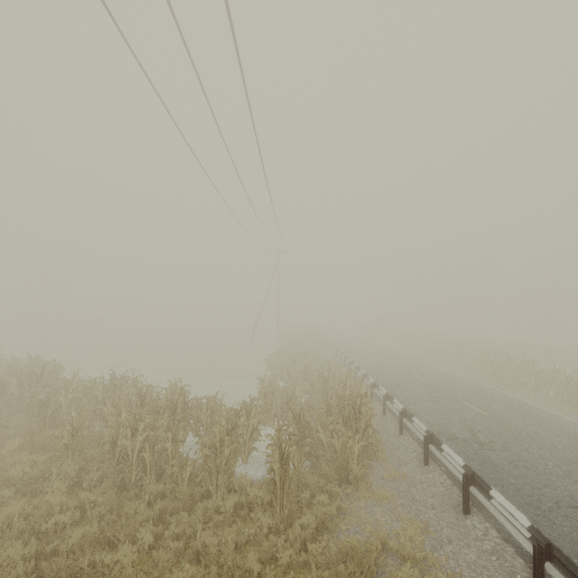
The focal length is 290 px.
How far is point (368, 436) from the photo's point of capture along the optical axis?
9148 millimetres

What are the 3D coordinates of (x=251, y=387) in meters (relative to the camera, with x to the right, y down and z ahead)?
(-2.49, 6.57, 19.20)

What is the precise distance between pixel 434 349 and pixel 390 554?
27.3m

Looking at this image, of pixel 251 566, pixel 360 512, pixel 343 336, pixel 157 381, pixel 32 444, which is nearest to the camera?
pixel 251 566

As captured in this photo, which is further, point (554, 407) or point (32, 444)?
point (554, 407)

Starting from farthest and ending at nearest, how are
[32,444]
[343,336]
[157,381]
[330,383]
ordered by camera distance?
[343,336], [157,381], [330,383], [32,444]

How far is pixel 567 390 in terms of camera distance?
49.9 feet

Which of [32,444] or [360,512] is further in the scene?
[32,444]

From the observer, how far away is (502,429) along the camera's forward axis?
10703 millimetres

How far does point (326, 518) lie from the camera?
6348mm

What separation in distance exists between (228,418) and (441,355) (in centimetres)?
2572

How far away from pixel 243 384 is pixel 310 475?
13467mm

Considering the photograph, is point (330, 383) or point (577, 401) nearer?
point (330, 383)

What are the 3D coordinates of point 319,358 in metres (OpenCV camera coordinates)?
(2.28, 5.20, 21.77)

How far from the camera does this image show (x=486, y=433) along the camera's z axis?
10.4 metres

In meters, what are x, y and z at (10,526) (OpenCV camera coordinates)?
(-5.69, 4.86, 5.90)

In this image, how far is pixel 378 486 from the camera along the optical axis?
7539mm

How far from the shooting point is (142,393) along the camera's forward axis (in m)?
9.80

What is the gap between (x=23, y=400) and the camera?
11789 millimetres

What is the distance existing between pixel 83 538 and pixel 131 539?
1083mm

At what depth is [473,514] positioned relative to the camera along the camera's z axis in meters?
6.53
